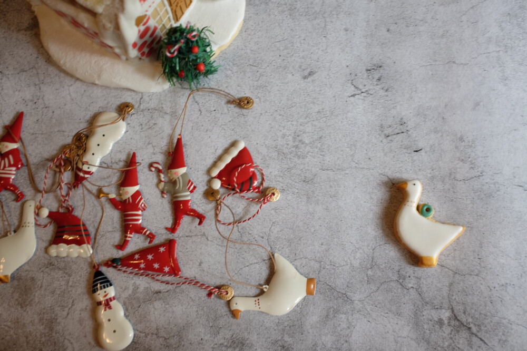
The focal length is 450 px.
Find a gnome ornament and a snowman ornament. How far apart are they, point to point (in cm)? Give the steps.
Gnome ornament: pixel (178, 187), depth ≈ 40.6 cm
Snowman ornament: pixel (109, 315), depth ≈ 40.1 cm
Offset across the image ≈ 13.0 cm
Depth offset = 40.6 − 40.1 = 0.5 cm
Distance = √(offset across the image² + depth offset²) = √(13.0² + 0.5²) = 13.0 cm
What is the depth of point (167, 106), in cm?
42.0
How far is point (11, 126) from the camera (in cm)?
41.6
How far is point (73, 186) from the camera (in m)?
0.412
